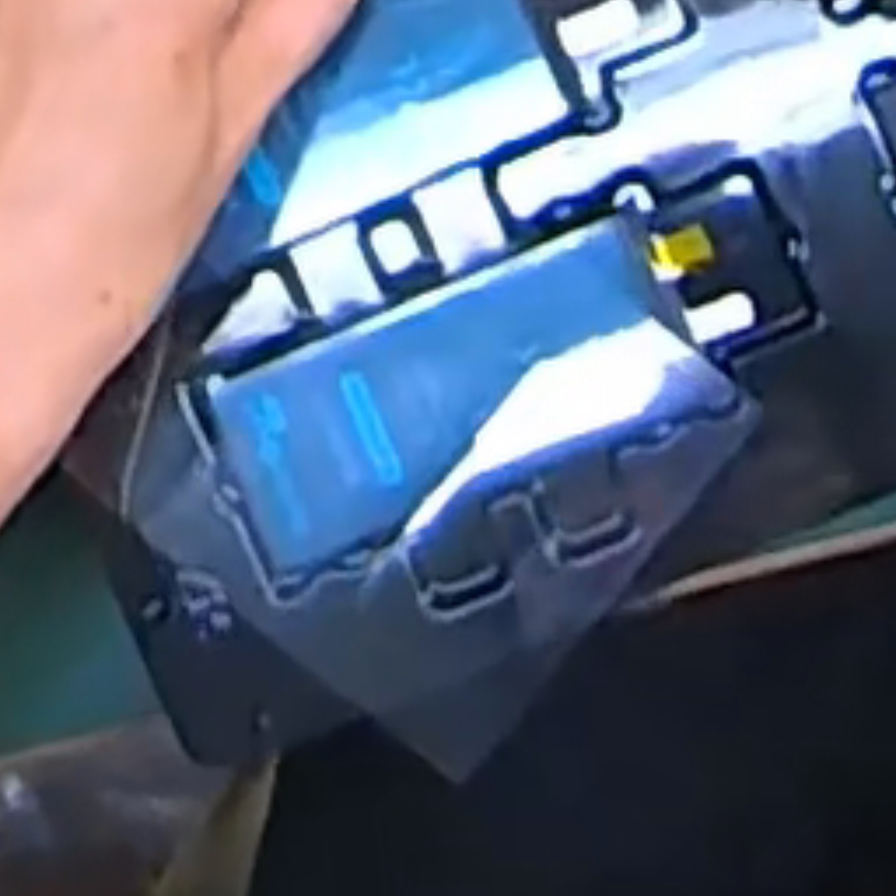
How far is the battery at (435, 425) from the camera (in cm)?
43.1
